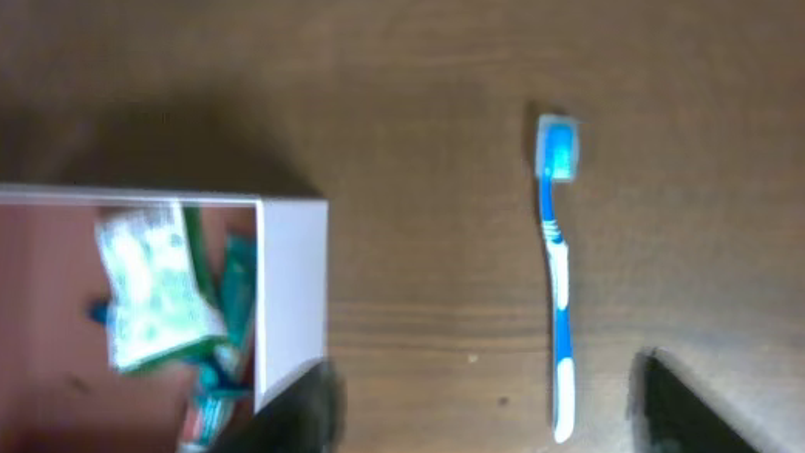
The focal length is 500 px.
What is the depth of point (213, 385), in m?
0.288
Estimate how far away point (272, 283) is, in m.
0.231
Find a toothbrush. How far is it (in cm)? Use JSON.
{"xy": [555, 127], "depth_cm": 29.6}
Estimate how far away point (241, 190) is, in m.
0.311
